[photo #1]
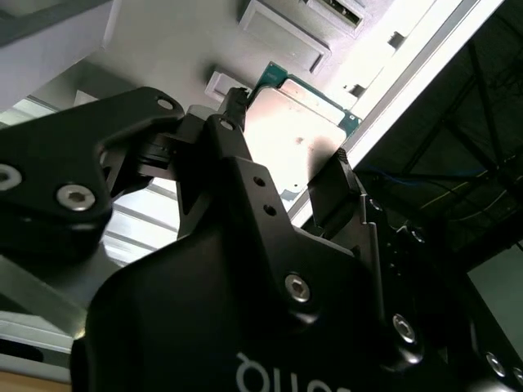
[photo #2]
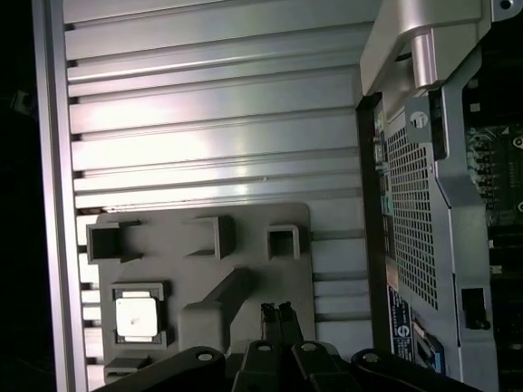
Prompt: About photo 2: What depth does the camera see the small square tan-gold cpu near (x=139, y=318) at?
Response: The distance from the camera to the small square tan-gold cpu near (x=139, y=318) is 34.7cm.

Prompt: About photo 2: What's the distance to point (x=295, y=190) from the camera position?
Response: Measured from the camera, point (x=295, y=190) is 35.0cm away.

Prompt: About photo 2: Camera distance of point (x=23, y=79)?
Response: From where the picture was taken, point (x=23, y=79) is about 128.4cm away.

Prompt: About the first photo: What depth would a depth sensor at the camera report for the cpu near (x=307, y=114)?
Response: The image puts the cpu near (x=307, y=114) at a depth of 13.6cm.

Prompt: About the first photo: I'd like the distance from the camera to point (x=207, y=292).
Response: Point (x=207, y=292) is at a depth of 6.6cm.

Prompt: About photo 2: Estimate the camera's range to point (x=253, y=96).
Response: In camera coordinates, point (x=253, y=96) has a depth of 35.5cm.

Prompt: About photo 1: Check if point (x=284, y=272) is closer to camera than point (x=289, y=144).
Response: yes

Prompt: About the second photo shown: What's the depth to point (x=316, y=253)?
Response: The depth of point (x=316, y=253) is 34.5cm.

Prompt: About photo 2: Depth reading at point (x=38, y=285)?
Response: The range from the camera to point (x=38, y=285) is 127.0cm.

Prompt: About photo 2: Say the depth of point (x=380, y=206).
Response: The distance between the lens and point (x=380, y=206) is 32.2cm.

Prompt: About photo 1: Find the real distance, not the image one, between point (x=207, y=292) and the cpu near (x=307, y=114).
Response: A string stretched from point (x=207, y=292) to the cpu near (x=307, y=114) would measure 9.3cm.

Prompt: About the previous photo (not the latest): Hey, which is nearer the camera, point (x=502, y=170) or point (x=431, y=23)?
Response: Of point (x=502, y=170) and point (x=431, y=23), nearest the camera position is point (x=431, y=23).

